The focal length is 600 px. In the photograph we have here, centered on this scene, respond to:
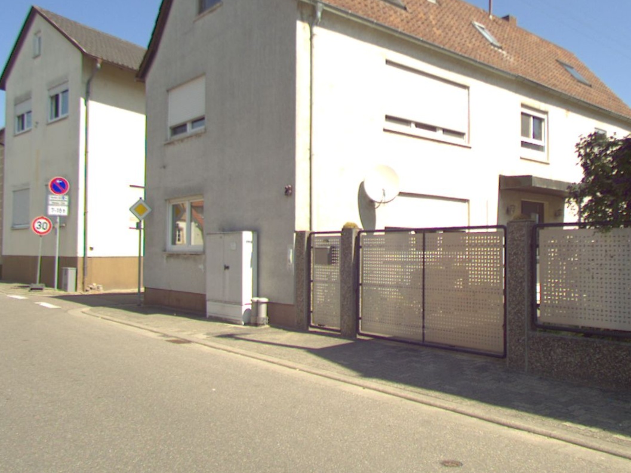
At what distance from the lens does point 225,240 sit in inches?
469

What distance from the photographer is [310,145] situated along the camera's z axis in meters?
10.9

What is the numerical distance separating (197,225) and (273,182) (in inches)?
157

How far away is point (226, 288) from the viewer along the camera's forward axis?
1188 cm

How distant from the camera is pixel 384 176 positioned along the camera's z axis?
38.2ft

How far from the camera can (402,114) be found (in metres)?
12.7

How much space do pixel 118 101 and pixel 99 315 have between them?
10.4 metres

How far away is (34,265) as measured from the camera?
23.4 m

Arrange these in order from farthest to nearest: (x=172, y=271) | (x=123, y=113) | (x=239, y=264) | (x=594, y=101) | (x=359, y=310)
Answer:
(x=123, y=113)
(x=594, y=101)
(x=172, y=271)
(x=239, y=264)
(x=359, y=310)

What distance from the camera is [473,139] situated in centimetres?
1419

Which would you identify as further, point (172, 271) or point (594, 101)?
point (594, 101)

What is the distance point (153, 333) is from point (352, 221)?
416cm

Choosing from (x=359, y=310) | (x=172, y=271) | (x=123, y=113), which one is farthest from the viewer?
(x=123, y=113)

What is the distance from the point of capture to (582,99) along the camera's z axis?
696 inches

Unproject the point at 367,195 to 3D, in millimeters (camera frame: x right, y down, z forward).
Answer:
(1032, -795, 11666)

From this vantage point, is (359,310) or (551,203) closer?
(359,310)

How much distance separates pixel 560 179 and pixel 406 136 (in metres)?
6.59

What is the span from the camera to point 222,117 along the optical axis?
12911 mm

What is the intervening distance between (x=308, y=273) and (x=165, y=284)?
577 cm

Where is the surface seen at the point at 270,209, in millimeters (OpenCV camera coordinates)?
(-827, -508, 11326)

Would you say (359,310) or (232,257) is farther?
(232,257)

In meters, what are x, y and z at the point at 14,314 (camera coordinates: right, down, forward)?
(-6.85, 1.74, 14.28)

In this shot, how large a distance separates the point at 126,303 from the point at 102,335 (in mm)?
7188
